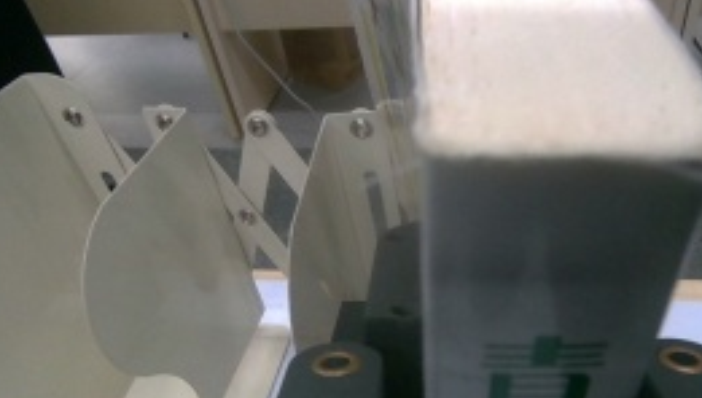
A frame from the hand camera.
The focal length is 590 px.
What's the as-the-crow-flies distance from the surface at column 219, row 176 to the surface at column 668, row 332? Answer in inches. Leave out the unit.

10.1

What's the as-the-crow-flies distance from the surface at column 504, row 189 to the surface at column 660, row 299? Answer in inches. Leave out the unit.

0.7

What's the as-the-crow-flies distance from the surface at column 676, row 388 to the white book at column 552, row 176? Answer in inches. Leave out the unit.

1.6

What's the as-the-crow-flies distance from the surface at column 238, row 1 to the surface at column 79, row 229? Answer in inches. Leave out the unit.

52.1

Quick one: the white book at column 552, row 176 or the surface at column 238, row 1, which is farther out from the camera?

surface at column 238, row 1

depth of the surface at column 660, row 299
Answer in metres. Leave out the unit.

0.046

